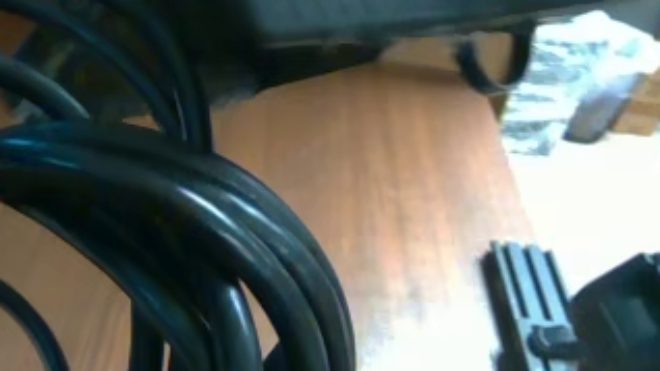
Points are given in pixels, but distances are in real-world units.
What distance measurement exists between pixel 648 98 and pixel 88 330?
2.38 meters

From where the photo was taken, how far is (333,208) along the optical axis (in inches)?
26.66

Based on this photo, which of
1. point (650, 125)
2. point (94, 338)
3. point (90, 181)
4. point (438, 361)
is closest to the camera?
point (90, 181)

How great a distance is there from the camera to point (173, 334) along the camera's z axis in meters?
0.10

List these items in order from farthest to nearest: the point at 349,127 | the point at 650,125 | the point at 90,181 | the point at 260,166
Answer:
the point at 650,125, the point at 349,127, the point at 260,166, the point at 90,181

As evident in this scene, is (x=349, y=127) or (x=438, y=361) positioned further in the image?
(x=349, y=127)

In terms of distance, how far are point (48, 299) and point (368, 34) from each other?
498 mm

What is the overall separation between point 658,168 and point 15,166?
260.5 centimetres

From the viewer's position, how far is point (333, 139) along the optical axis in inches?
30.32

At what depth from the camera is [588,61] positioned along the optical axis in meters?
2.17

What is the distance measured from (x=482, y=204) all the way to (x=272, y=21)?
2.158ft

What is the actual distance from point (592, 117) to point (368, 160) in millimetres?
1908

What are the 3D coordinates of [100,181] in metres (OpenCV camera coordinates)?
(-0.034, -0.001, 0.096)

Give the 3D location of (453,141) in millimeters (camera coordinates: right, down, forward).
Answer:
(141, -50, 810)

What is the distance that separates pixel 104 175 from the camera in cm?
9.6

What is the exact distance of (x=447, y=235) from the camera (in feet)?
2.23

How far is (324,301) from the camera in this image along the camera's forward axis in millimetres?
108

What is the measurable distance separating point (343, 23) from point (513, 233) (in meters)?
0.63

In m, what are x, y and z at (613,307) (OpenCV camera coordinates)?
(0.167, 0.073, 0.418)

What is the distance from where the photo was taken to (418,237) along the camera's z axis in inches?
26.29

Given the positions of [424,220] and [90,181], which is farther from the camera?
[424,220]

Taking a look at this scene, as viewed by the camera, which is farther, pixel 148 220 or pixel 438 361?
pixel 438 361

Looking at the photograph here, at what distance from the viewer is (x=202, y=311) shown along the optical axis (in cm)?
10.0
